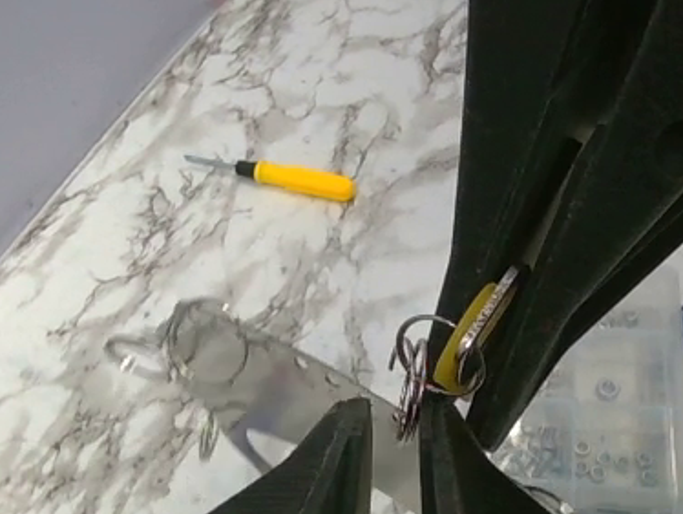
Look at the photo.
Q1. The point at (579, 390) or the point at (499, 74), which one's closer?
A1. point at (499, 74)

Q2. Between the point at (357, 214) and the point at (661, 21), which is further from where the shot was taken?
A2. point at (357, 214)

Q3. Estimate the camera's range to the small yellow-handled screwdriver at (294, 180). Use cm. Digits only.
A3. 58.3

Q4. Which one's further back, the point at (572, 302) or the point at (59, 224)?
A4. point at (59, 224)

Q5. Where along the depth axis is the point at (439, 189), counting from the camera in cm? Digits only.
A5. 57.3

